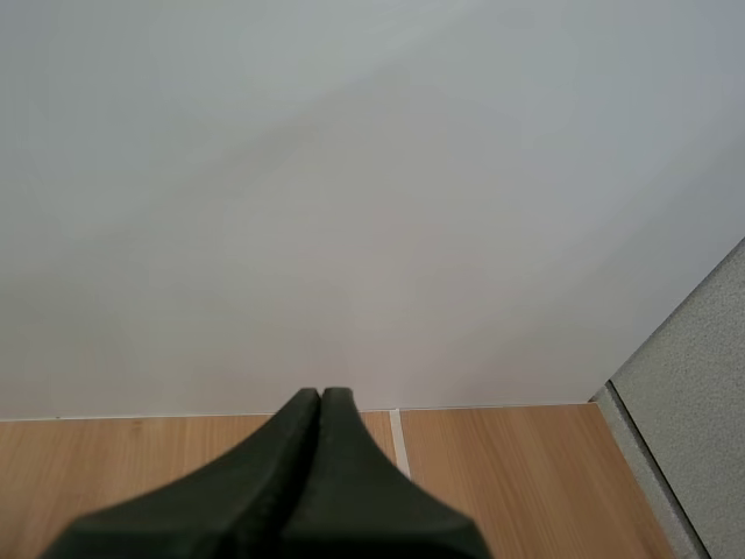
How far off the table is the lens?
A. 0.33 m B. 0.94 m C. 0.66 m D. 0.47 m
D.
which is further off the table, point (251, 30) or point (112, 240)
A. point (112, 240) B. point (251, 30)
B.
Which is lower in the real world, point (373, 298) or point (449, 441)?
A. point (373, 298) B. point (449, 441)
B.
